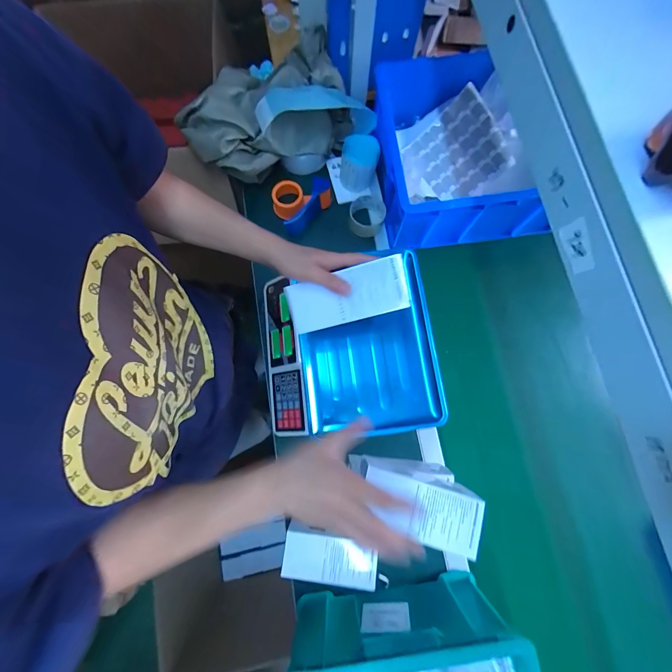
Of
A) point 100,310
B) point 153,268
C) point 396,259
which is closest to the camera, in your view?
point 100,310

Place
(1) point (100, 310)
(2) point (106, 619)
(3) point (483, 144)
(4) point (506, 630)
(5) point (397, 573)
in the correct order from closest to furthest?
(1) point (100, 310) → (4) point (506, 630) → (5) point (397, 573) → (3) point (483, 144) → (2) point (106, 619)

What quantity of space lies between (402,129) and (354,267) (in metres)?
0.571

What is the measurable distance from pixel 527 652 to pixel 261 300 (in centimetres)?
71.8

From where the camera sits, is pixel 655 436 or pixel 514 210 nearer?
pixel 655 436

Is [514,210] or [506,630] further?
[514,210]

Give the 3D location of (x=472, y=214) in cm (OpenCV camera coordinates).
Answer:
(27.4, -24.5, 56.7)

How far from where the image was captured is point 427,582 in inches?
21.08

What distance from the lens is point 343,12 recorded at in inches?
24.50

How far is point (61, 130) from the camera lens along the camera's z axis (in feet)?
0.667

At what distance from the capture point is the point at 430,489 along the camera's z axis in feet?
1.232

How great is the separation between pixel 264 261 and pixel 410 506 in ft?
1.143

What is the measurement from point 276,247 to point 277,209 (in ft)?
1.129

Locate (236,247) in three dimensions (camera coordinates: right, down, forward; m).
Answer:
(-0.140, -0.124, 0.395)

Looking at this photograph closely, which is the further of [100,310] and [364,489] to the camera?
[364,489]

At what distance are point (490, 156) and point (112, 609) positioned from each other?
1.944 m

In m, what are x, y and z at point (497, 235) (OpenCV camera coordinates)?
(0.390, -0.242, 0.681)

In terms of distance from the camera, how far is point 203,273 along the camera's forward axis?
66.3 centimetres

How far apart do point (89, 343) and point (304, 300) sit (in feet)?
0.790

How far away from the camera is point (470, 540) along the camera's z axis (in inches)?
14.44

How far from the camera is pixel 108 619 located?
1067mm

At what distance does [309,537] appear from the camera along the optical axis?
49.4 cm

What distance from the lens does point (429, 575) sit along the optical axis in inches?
21.40
